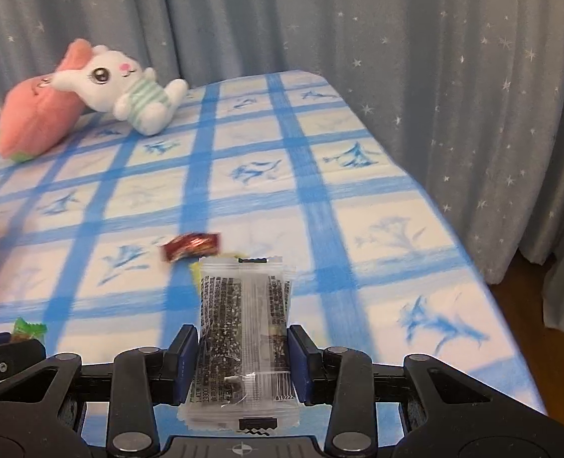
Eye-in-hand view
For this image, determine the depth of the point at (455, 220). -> Around 112.1 cm.
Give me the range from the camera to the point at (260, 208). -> Around 35.6 cm.
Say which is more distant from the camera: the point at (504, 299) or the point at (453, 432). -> The point at (504, 299).
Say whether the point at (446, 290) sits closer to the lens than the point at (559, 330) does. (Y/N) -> Y.
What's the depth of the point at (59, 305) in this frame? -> Around 27.9 cm.
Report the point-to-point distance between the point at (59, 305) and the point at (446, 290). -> Around 31.6 cm.
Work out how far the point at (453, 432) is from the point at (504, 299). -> Around 135.3 cm.
